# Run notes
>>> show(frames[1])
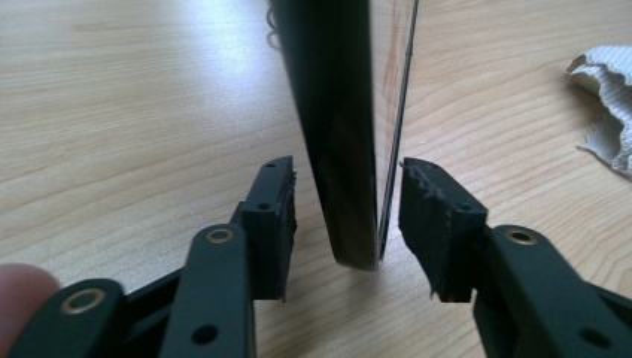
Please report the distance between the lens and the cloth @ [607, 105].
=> 7.0 inches.
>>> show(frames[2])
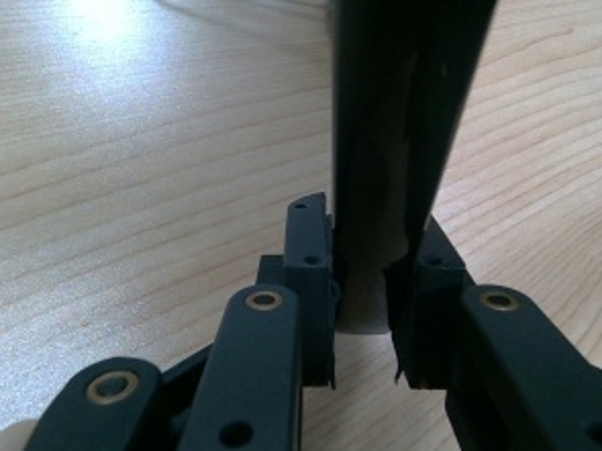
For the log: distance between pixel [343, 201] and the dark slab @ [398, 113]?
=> 0.7 inches.
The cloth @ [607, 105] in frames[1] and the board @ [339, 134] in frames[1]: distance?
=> 7.9 inches.
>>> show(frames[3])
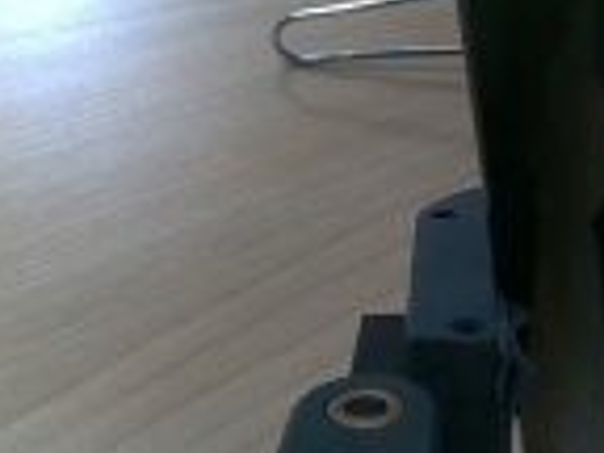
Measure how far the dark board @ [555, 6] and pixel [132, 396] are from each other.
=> 5.1 inches.
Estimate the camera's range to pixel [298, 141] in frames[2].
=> 5.7 inches.
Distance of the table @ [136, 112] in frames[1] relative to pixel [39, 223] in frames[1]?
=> 2.3 inches.
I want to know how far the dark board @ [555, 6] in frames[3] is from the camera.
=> 2.7 inches.
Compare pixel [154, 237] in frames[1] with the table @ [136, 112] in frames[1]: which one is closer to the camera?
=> Pixel [154, 237] in frames[1].
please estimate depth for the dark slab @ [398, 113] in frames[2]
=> 2.1 inches.
